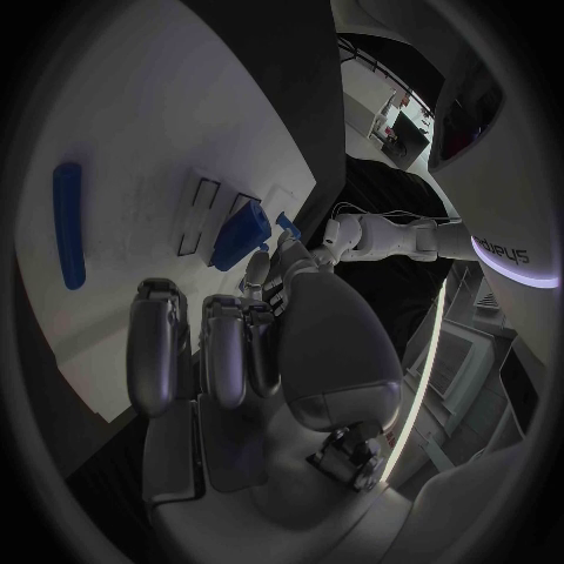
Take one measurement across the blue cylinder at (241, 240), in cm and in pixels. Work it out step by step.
Actual span ≈ 3.0 cm
Opposite edges: (226, 223), (251, 251)
Apparent span = √((251 - 226)² + (251 - 223)²) = 38 px
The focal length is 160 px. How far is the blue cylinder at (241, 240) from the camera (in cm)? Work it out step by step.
Distance from the camera = focal length × actual span / apparent span = 160 × 3.0 / 38 = 12.6 cm
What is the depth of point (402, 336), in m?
1.06
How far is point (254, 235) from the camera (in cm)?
13.2
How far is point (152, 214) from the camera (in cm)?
8.1
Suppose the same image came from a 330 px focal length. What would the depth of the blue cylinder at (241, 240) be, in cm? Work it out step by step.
Distance from the camera = focal length × actual span / apparent span = 330 × 3.0 / 38 = 26.1 cm
